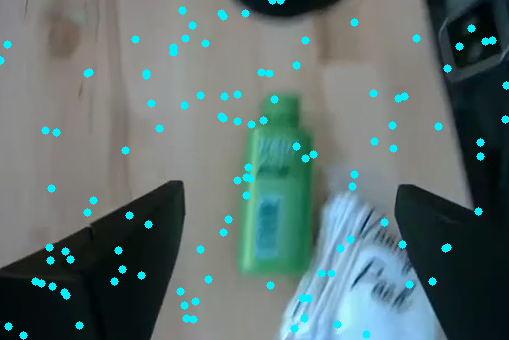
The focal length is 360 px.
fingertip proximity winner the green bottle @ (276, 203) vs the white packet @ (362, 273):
green bottle
